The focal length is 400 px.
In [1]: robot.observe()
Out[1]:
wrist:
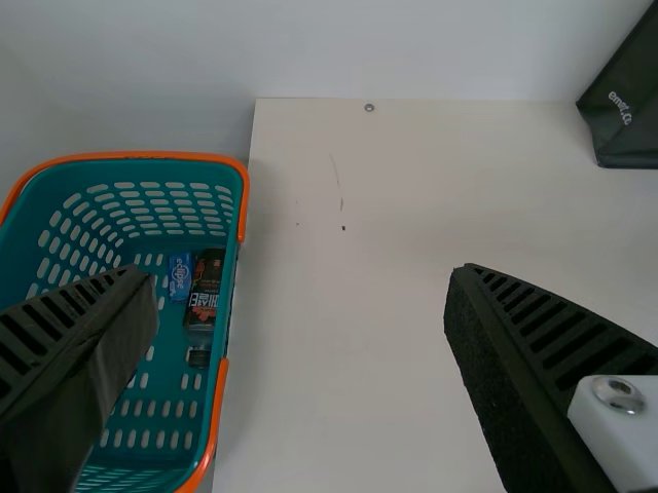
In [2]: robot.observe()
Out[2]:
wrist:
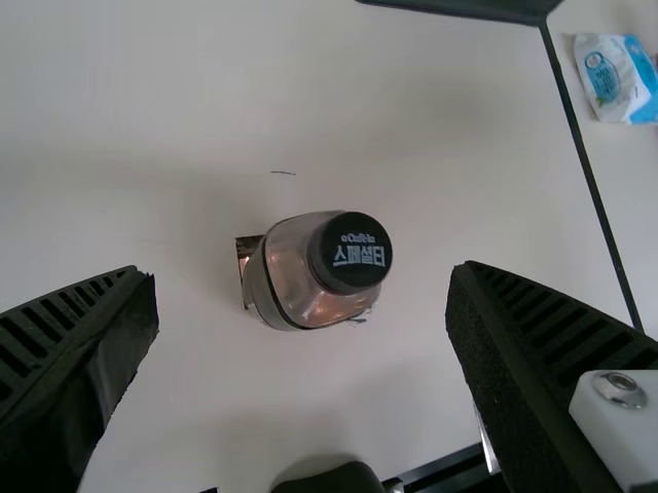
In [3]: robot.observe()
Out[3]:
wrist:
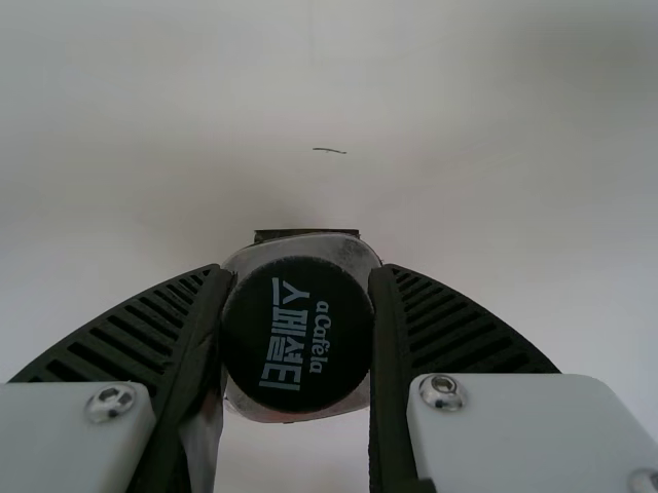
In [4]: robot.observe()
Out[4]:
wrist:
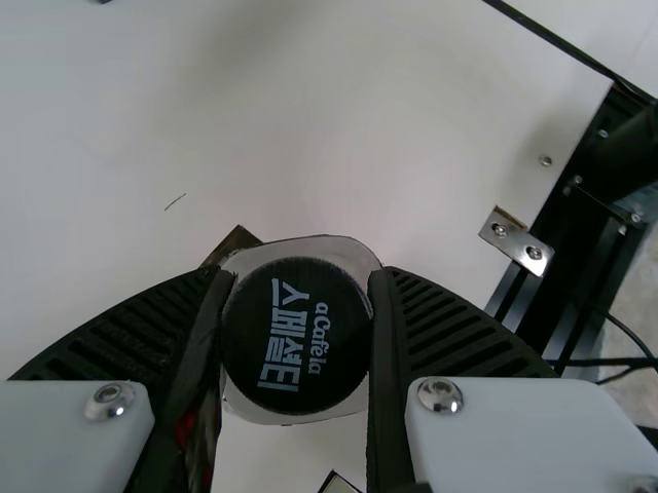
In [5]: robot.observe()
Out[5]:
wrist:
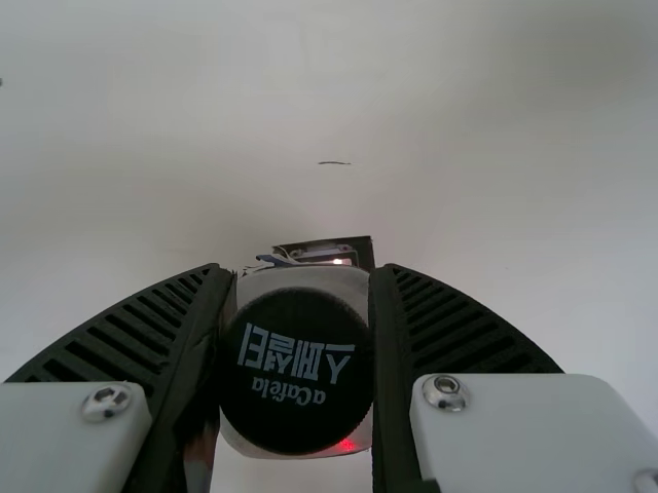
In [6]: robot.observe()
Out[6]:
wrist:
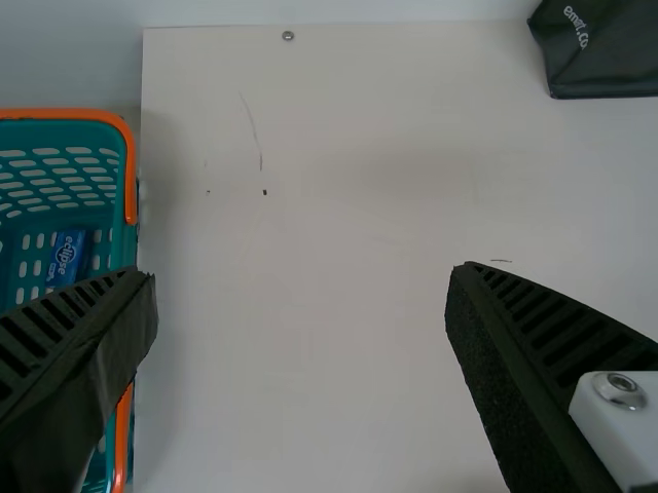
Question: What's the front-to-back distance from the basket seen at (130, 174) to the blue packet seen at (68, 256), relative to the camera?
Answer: 14.9 cm.

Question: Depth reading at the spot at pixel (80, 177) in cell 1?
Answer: 50.4 cm.

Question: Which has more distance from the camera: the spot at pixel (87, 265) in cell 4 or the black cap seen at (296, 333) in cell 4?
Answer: The spot at pixel (87, 265) in cell 4.

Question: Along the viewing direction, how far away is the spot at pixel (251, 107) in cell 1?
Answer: 61.4 cm.

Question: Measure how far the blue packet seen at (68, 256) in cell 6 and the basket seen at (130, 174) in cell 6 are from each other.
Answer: 22.7 cm.

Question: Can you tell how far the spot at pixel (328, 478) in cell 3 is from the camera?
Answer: 24.8 cm.

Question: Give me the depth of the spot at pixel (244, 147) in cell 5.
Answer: 29.5 cm.

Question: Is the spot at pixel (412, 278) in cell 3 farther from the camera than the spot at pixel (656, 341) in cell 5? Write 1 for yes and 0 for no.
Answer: 0

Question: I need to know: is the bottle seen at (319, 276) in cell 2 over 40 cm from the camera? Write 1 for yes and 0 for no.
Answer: 0

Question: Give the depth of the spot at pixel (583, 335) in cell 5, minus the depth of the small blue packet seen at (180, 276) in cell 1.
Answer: -30.9 cm.

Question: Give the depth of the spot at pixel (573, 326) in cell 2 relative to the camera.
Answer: 8.3 cm.

